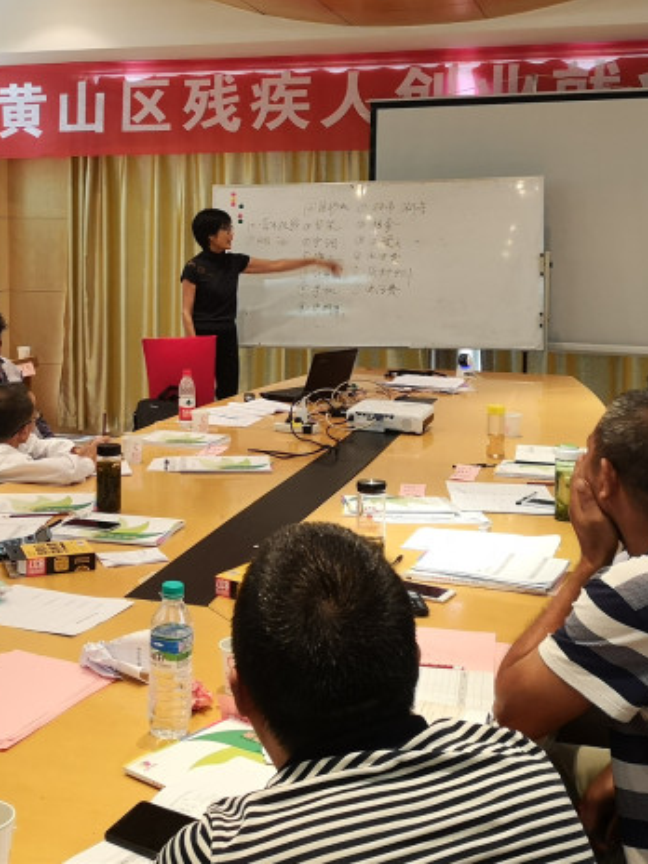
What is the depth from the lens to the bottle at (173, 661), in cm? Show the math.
Opposite edges: (171, 580), (170, 739)
Actual span across the view ~ 23.9 cm
Span in pixels = sqrt((171 - 170)**2 + (739 - 580)**2) = 159 px
Focal length ~ 1160 px
Depth = focal length * actual span / span in pixels = 1160 * 23.9 / 159 = 174.4 cm
